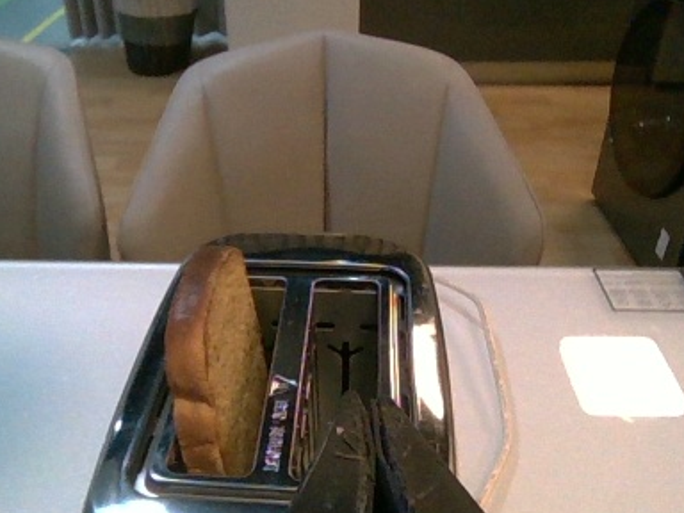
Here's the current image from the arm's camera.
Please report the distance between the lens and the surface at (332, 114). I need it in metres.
about 0.909 metres

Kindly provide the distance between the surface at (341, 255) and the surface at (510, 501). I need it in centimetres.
about 23.2 centimetres

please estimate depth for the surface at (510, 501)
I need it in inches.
about 20.2 inches

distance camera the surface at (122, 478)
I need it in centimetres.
about 28.3 centimetres

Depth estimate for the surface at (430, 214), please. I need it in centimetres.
about 90.7 centimetres

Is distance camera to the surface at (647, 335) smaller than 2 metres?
yep

